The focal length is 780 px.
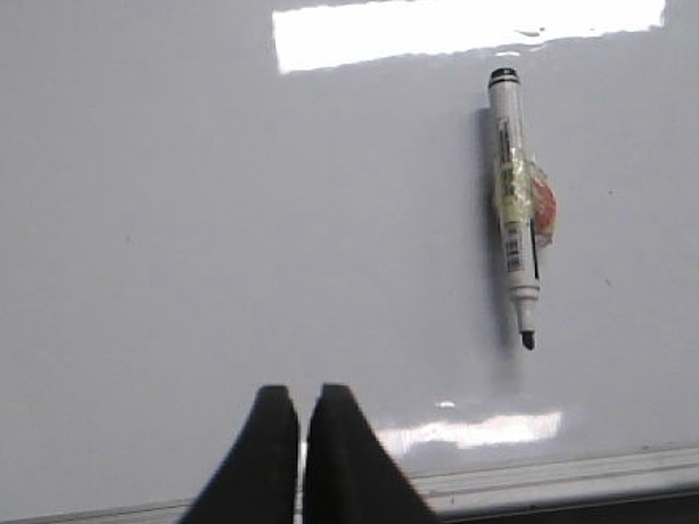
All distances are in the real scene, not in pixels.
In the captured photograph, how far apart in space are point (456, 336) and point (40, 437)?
0.624ft

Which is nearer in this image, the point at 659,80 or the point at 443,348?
the point at 443,348

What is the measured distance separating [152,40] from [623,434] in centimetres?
29.9

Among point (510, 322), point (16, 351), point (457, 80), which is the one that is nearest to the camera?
point (16, 351)

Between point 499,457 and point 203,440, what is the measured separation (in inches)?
5.14

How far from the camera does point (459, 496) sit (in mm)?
348

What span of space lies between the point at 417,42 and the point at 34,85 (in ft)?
0.66

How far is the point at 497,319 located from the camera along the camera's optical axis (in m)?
0.38

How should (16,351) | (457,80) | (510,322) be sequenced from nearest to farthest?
1. (16,351)
2. (510,322)
3. (457,80)

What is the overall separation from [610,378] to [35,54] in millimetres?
324

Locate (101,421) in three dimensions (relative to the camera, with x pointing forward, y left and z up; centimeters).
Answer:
(34.4, 10.9, -7.0)

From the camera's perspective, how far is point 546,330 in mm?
375

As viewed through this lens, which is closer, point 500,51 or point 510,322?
point 510,322

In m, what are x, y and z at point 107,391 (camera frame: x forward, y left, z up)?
(0.348, 0.108, -0.057)

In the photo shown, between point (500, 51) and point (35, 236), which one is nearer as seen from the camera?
point (35, 236)

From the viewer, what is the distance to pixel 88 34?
1.315ft

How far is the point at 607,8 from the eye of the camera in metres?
0.43

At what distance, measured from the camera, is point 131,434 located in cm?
34.4

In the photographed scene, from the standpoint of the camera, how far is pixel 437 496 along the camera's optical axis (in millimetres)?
347

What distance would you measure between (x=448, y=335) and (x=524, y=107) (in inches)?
5.05

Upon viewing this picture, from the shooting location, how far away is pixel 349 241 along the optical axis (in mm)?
379

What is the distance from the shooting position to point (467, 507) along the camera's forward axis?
13.62 inches

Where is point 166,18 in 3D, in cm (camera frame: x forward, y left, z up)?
(40.7, 9.7, 13.0)
